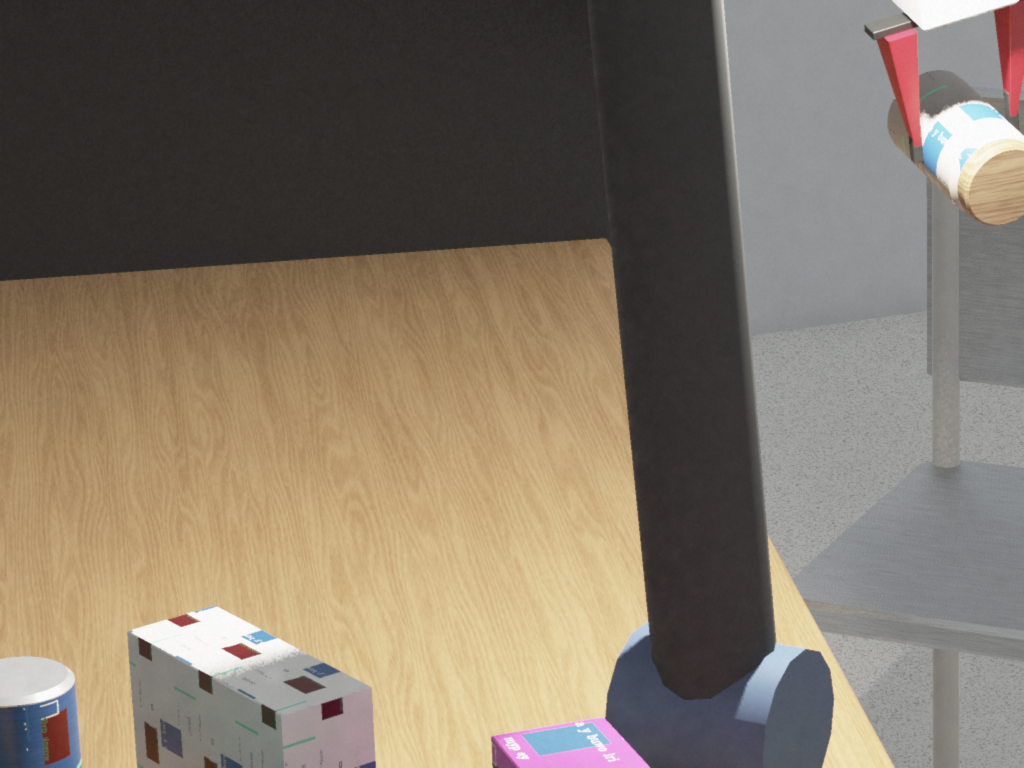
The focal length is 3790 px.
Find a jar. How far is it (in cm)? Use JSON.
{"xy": [966, 148], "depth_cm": 250.5}
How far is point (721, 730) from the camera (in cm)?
227.9
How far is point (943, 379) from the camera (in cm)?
379.9
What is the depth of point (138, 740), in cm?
222.9
